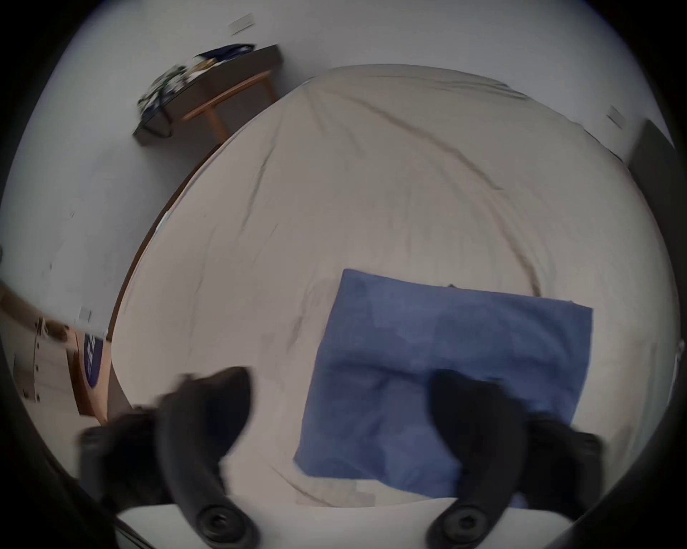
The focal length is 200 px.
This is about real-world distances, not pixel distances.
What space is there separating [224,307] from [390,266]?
0.20 metres

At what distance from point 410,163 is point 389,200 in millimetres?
91

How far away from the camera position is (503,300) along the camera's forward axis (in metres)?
0.16

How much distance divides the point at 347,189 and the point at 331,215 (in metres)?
0.05

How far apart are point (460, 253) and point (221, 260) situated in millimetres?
305

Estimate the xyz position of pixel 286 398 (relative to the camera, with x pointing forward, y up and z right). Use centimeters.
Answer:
(17.1, -12.0, -5.6)

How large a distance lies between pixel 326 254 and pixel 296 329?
3.53 inches

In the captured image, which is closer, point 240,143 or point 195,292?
point 195,292

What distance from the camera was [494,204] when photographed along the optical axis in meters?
0.22

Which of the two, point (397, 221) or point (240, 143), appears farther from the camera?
point (240, 143)

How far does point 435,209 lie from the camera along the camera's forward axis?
23.1 cm

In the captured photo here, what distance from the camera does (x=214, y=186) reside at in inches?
13.41

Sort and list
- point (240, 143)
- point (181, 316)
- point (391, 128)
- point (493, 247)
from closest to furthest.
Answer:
point (493, 247) < point (181, 316) < point (391, 128) < point (240, 143)

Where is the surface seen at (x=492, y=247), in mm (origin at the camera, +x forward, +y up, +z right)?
(198, 34, 176)

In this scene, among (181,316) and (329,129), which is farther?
(329,129)

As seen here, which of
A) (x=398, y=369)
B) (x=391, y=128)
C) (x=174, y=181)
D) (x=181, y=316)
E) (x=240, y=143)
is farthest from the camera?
(x=174, y=181)

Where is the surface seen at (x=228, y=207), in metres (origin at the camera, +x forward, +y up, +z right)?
(0.299, 0.117, -0.197)

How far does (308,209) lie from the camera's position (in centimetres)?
26.1

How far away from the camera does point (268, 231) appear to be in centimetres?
25.8

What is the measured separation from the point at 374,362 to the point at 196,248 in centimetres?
31.2

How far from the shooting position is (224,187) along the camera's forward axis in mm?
330

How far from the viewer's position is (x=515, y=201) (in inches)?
8.56

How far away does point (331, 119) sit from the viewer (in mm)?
371
